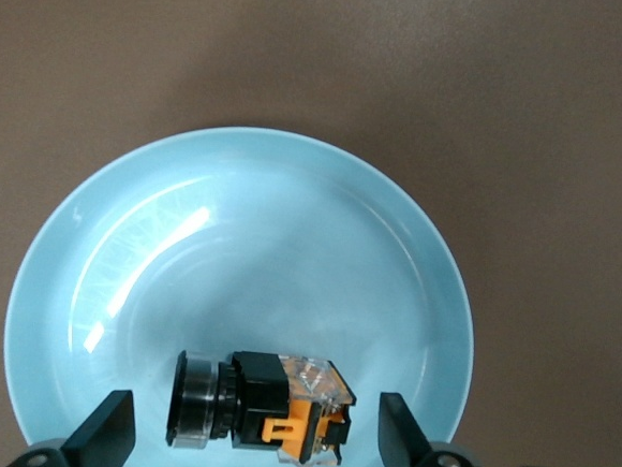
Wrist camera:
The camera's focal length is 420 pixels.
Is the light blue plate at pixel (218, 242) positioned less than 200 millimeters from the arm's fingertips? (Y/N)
Y

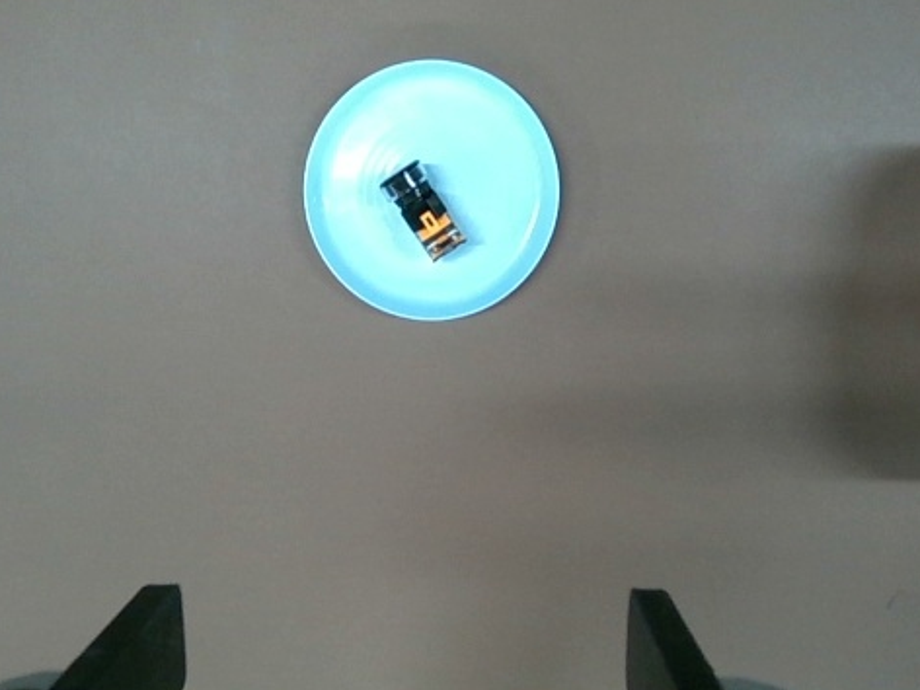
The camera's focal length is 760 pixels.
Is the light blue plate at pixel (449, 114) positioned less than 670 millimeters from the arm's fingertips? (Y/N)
Y

